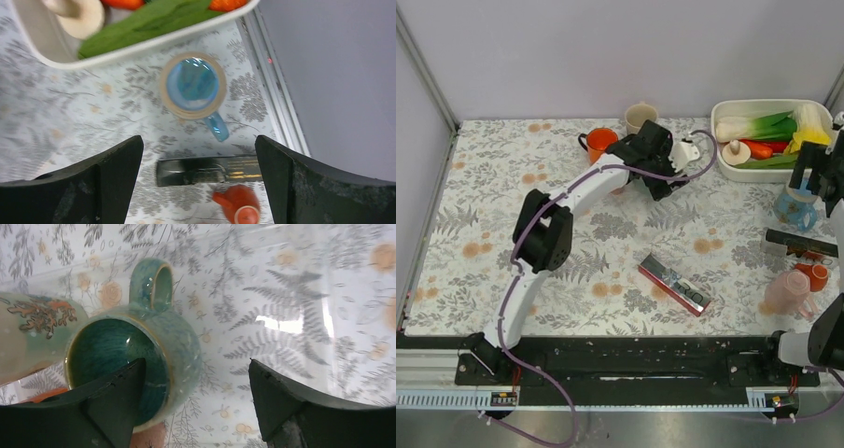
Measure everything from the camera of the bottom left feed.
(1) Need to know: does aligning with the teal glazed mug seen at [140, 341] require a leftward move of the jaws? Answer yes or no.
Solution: yes
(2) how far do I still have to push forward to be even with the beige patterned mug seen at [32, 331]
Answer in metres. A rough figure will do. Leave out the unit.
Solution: 0.03
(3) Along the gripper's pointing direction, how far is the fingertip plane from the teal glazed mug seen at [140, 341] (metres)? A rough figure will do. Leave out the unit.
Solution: 0.06
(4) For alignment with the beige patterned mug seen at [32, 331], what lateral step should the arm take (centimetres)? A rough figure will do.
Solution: 14 left
